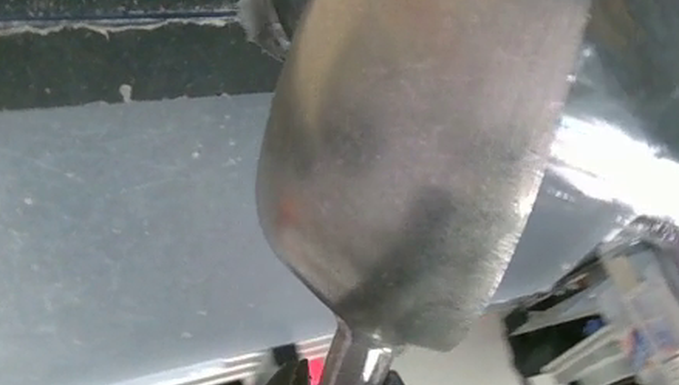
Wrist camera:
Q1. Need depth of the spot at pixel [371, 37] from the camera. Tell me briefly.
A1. Around 11.0cm.

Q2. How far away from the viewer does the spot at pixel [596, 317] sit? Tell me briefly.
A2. 135.6cm, roughly.

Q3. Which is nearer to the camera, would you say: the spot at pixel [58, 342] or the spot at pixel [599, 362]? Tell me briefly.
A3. Should be the spot at pixel [58, 342].

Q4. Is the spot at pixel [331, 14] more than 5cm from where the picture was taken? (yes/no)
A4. yes

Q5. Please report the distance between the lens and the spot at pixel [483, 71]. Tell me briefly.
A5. 10.6cm or so.

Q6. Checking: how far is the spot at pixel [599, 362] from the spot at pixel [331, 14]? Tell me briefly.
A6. About 140.0cm, straight-line.

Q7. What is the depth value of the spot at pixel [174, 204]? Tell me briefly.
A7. About 41.7cm from the camera.

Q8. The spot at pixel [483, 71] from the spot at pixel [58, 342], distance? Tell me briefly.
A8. Straight line: 49.6cm.

